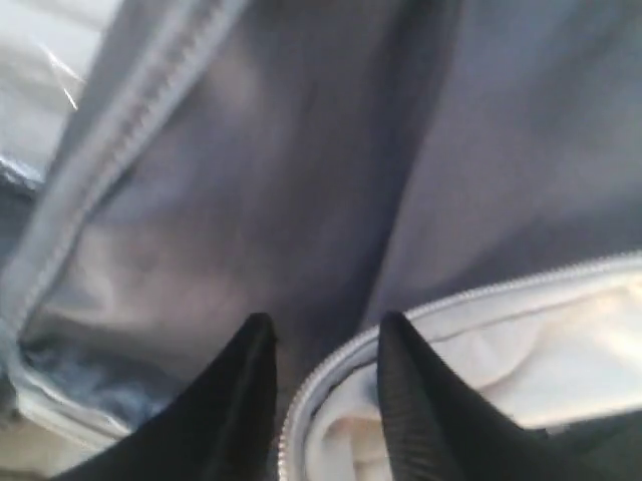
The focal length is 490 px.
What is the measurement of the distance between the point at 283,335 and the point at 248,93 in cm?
6.5

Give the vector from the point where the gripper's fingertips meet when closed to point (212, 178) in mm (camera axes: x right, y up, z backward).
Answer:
(-29, 42, -6)

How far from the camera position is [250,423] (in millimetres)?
85

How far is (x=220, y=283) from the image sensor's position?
134 millimetres

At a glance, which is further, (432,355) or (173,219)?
(173,219)

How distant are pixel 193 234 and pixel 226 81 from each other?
0.040 m

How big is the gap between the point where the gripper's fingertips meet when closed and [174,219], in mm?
51

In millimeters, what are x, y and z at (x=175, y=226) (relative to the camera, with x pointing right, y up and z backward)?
(-37, -2, -128)

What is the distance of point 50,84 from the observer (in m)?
0.159

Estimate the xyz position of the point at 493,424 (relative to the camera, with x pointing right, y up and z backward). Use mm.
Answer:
(25, -30, -73)

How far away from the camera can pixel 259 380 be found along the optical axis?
9.3 centimetres

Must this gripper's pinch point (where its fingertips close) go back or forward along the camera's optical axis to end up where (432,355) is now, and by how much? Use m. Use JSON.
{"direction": "back", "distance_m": 0.025}

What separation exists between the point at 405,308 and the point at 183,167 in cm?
6.7

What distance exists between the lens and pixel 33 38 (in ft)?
0.510

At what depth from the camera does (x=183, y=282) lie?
13.3 centimetres

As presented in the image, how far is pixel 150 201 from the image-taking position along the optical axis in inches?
4.98

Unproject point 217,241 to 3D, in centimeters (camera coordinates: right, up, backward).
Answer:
(-2.7, -0.6, -13.0)

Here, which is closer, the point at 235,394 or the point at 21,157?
the point at 235,394

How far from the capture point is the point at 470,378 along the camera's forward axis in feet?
0.397

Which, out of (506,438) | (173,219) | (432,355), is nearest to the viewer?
(506,438)

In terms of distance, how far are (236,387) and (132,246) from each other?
0.061 meters

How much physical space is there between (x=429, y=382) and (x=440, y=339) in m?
0.035

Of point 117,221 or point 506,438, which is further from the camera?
point 117,221

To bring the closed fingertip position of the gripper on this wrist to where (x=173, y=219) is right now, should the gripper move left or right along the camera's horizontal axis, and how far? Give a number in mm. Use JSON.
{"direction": "left", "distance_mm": 39}

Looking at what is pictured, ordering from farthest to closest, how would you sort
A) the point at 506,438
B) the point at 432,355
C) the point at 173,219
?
the point at 173,219 > the point at 432,355 > the point at 506,438

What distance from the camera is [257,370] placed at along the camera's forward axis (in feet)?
0.298

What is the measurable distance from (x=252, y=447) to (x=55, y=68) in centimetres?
13.3
